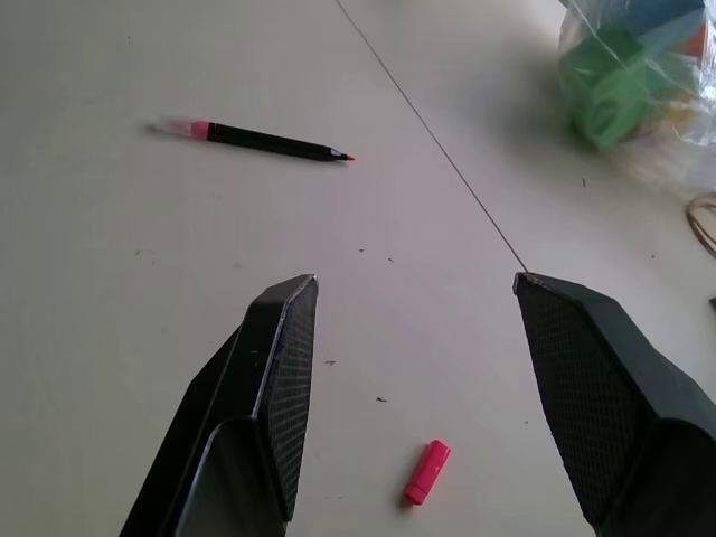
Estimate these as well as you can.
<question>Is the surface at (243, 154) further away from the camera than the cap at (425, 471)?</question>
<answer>yes</answer>
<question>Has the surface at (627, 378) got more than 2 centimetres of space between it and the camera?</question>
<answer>yes</answer>
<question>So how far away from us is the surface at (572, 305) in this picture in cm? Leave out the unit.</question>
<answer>8</answer>
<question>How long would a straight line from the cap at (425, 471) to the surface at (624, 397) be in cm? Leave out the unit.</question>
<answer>17</answer>
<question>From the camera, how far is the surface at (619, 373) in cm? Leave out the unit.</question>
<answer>6</answer>
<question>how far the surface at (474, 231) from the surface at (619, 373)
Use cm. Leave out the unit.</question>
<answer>28</answer>
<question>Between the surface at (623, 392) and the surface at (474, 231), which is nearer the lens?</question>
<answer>surface at (623, 392)</answer>
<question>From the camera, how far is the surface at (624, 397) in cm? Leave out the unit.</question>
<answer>6</answer>
